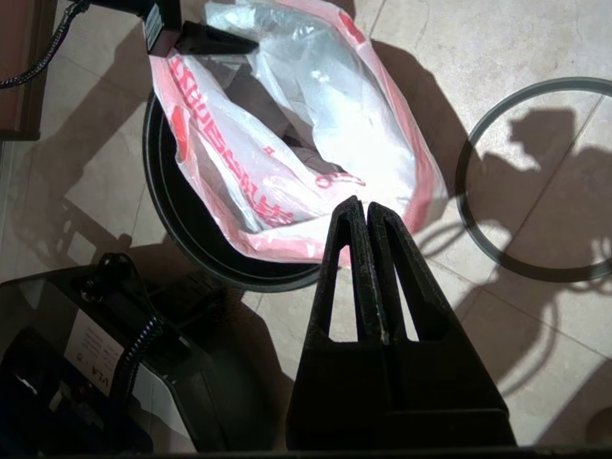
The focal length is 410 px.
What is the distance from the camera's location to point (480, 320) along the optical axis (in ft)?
1.889

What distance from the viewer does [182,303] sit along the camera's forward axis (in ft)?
2.171

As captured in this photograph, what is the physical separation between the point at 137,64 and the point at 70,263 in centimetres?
45.2

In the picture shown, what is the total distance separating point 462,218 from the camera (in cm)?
56.3

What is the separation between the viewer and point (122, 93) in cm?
79.5

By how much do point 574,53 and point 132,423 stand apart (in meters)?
0.725

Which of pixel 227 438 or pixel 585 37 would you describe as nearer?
pixel 585 37

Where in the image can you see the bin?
[181,217]

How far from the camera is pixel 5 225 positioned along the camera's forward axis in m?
0.998

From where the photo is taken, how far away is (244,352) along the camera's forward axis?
75.6cm

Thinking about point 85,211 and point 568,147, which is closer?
point 568,147

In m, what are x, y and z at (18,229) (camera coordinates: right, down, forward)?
(-0.652, -0.001, 0.979)

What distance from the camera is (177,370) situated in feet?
1.769

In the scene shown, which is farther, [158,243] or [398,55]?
[158,243]

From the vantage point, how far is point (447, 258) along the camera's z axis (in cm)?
58.2

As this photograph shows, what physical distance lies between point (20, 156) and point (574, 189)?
3.468 ft

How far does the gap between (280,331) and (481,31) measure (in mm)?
549

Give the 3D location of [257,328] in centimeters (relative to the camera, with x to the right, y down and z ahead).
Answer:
(-8.6, 17.7, 74.2)
